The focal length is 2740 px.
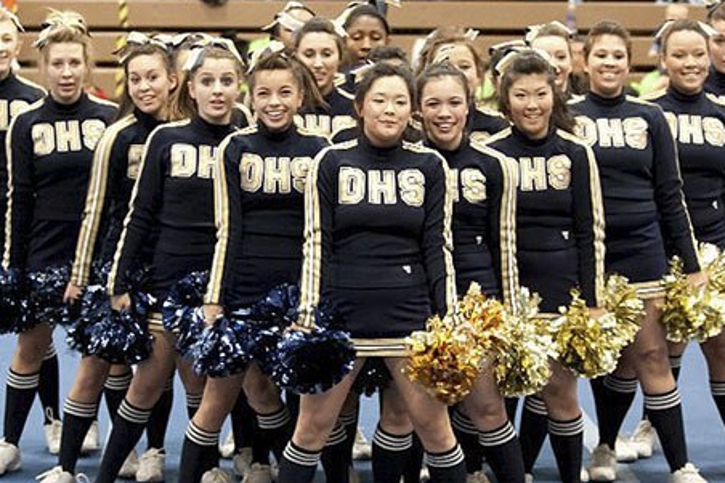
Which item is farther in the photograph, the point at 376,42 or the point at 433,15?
the point at 433,15

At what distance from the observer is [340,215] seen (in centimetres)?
809

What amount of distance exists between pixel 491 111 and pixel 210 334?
73.2 inches

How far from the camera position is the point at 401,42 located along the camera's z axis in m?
22.1

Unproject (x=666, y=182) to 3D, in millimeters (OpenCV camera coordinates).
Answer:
(1025, -200, 9254)

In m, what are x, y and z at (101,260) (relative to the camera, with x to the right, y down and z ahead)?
(-0.88, 0.06, 9.24)

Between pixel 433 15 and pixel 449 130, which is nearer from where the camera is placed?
pixel 449 130

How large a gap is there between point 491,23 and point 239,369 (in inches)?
561

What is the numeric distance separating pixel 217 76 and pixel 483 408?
135cm

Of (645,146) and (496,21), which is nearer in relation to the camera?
(645,146)

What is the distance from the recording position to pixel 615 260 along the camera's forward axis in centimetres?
928

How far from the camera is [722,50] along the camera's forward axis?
1017 centimetres

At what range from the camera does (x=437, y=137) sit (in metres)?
8.54

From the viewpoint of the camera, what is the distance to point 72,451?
367 inches

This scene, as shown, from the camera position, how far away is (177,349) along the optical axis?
8.57m

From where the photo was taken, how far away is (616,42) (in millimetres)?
9230

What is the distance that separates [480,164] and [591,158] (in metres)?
0.43

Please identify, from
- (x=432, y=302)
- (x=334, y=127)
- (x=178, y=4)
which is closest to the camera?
(x=432, y=302)

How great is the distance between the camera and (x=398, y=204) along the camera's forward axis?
8079mm

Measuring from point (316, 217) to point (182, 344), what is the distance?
69 cm

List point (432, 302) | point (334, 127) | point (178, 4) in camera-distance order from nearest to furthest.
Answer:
point (432, 302), point (334, 127), point (178, 4)

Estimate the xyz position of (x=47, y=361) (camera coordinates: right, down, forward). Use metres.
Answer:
(-1.20, 0.46, 10.44)

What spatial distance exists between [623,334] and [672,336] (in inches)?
17.7
